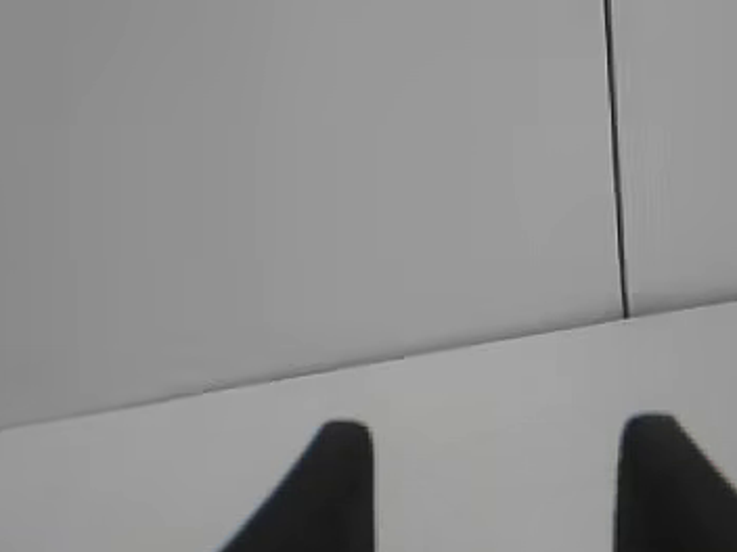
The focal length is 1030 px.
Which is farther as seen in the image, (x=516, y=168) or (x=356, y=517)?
(x=516, y=168)

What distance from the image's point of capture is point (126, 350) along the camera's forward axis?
590mm

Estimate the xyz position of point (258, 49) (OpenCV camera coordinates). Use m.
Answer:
(-0.053, -0.109, 0.496)

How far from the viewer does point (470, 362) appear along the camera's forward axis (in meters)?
0.581

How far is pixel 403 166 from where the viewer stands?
0.534m

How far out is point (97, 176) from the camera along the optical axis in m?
0.530

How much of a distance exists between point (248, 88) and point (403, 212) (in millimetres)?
105

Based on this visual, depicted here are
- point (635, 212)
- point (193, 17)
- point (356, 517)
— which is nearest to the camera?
point (356, 517)

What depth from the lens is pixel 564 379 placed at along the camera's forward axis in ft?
1.821

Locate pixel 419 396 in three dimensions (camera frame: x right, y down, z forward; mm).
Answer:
(28, 65, 567)

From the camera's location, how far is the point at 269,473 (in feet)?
1.777

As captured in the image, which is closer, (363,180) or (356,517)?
(356,517)

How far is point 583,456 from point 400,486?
0.297 feet

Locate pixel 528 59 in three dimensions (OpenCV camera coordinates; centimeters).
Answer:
(8.0, -10.9, 50.7)

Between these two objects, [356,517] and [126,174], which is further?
[126,174]

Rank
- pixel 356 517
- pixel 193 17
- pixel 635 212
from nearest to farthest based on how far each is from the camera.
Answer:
pixel 356 517, pixel 193 17, pixel 635 212

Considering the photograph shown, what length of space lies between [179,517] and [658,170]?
0.996ft

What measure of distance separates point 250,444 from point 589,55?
0.886 ft

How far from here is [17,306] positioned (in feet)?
1.875

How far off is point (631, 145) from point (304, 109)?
17.3 cm

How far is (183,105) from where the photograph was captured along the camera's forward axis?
1.675 feet

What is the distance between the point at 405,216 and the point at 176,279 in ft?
0.414

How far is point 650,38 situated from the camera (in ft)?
1.661
